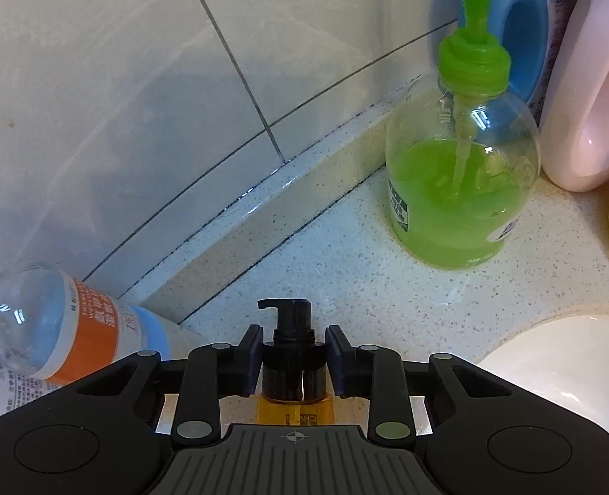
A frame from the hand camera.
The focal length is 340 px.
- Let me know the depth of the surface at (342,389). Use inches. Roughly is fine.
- 4 in
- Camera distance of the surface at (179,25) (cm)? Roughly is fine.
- 11 cm
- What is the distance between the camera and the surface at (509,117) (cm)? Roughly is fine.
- 12 cm
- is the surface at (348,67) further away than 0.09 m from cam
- Yep
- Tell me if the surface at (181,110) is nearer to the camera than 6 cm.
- Nope
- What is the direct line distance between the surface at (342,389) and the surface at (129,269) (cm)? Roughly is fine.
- 15 cm
